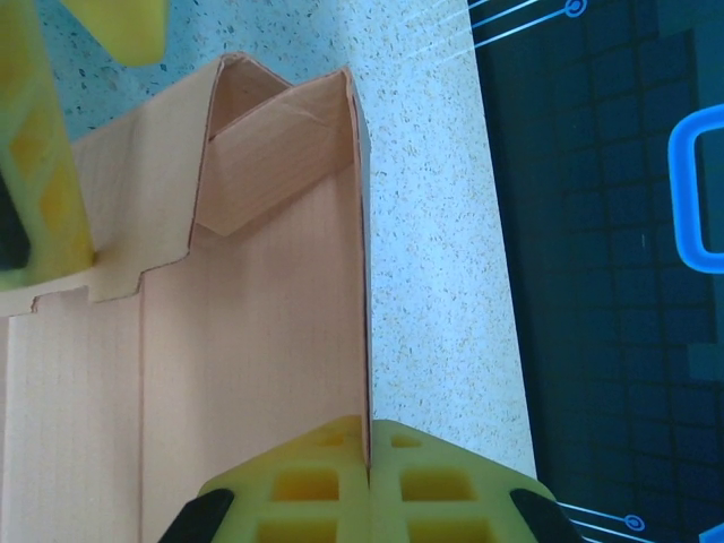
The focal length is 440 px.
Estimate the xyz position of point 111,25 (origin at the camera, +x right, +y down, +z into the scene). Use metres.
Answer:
(-0.077, -0.077, 0.134)

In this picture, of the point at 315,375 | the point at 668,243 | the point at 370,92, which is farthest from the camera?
the point at 668,243

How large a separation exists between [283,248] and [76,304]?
0.077 m

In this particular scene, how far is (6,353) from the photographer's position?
138 mm

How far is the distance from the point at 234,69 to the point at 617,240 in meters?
0.406

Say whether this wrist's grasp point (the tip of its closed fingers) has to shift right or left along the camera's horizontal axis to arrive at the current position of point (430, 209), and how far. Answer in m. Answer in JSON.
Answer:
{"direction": "right", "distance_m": 0.050}

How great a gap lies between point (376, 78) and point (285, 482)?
28.4 cm

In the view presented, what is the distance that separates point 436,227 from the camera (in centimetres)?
34.8

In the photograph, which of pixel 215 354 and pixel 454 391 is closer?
pixel 215 354

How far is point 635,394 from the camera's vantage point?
0.425 m

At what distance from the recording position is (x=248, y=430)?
0.134 meters

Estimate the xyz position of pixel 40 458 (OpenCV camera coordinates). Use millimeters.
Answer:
(-104, 59, 142)

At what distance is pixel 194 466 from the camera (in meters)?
0.143

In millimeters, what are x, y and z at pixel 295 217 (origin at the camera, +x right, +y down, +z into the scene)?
(-19, -17, 127)

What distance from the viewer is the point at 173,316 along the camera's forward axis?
0.488 feet

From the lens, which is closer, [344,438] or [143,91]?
[344,438]

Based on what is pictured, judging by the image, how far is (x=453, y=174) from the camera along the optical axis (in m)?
0.373

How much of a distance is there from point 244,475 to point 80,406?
0.113 meters

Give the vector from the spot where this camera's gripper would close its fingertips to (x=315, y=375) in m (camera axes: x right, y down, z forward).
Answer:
(-0.015, -0.007, 0.032)

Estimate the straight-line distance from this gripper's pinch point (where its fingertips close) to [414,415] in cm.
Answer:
23.2

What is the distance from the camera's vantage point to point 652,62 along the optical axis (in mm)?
359

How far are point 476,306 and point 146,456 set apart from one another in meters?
0.301

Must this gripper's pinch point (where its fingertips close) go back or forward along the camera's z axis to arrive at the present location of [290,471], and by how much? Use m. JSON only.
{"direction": "back", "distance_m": 0.022}

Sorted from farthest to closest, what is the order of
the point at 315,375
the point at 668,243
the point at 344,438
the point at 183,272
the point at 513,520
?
the point at 668,243, the point at 183,272, the point at 315,375, the point at 344,438, the point at 513,520

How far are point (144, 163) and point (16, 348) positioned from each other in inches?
3.52

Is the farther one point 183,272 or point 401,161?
point 401,161

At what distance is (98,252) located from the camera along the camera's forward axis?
9.7cm
